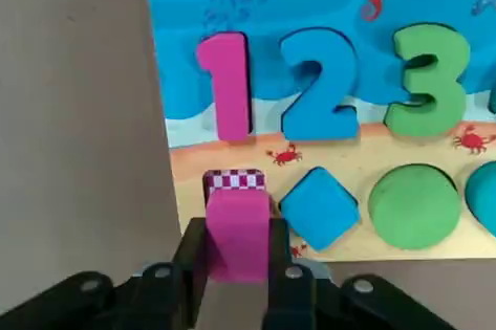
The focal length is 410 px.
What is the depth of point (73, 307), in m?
0.095
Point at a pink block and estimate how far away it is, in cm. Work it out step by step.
Location: (237, 213)
Opposite edges: (238, 190), (238, 281)
Apparent size = 281 - 190 = 91 px
Actual size: about 3.3 cm
Distance = focal length * actual size / apparent size = 410 * 3.3 / 91 = 14.9 cm
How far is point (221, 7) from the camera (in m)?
0.134
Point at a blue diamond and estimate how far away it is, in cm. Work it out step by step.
Location: (319, 210)
Opposite edges: (295, 185), (343, 233)
Apparent size = sqrt((343 - 295)^2 + (233 - 185)^2) = 68 px
Actual size: about 2.7 cm
Distance = focal length * actual size / apparent size = 410 * 2.7 / 68 = 16.3 cm
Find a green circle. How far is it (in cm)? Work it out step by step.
Location: (414, 201)
Opposite edges: (374, 227), (453, 187)
Apparent size = sqrt((453 - 374)^2 + (227 - 187)^2) = 89 px
Actual size: about 3.2 cm
Distance = focal length * actual size / apparent size = 410 * 3.2 / 89 = 14.7 cm
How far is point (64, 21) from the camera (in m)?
0.144
